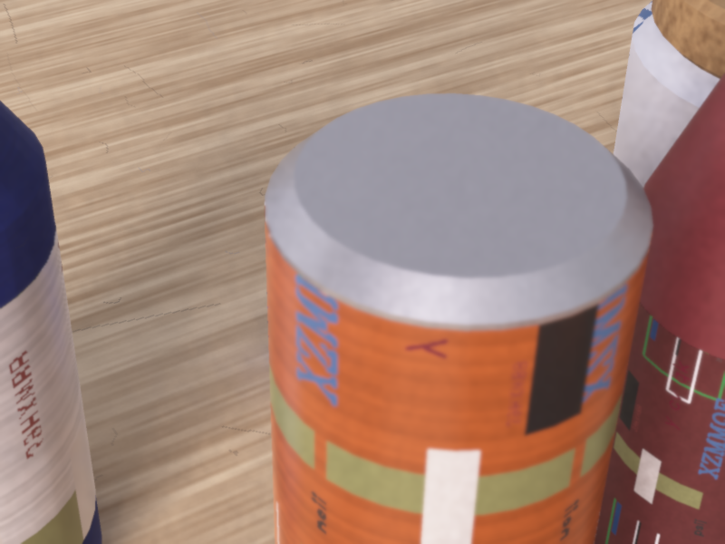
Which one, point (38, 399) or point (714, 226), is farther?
point (38, 399)

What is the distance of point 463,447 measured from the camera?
0.571ft

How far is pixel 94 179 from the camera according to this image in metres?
0.418

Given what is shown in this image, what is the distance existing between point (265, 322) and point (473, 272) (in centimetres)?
20.5

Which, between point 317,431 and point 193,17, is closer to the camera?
point 317,431

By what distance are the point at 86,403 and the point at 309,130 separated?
144 mm

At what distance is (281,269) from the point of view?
175 millimetres

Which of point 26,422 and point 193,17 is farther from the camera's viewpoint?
point 193,17

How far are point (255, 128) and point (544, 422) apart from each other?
11.20 inches

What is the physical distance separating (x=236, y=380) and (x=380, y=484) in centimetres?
16.8

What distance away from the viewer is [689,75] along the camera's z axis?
0.918 ft

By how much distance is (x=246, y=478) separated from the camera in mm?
318

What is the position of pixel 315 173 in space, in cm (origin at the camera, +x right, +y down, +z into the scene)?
(-0.6, -1.3, 18.0)

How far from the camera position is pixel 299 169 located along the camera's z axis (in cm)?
18.1

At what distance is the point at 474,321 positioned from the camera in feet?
0.529

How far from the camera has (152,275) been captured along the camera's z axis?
14.95 inches

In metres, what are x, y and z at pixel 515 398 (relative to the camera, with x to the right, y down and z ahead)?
(0.020, 0.016, 0.170)

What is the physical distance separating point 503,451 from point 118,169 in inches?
10.69

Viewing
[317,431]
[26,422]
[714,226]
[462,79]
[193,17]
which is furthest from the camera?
[193,17]

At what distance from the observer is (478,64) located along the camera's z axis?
48.2 centimetres

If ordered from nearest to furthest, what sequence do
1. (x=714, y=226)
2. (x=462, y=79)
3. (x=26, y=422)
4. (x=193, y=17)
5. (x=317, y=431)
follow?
(x=317, y=431) → (x=714, y=226) → (x=26, y=422) → (x=462, y=79) → (x=193, y=17)

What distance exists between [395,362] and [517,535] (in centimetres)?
3.7

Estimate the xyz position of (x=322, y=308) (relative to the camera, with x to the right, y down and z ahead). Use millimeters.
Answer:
(-5, 5, 169)
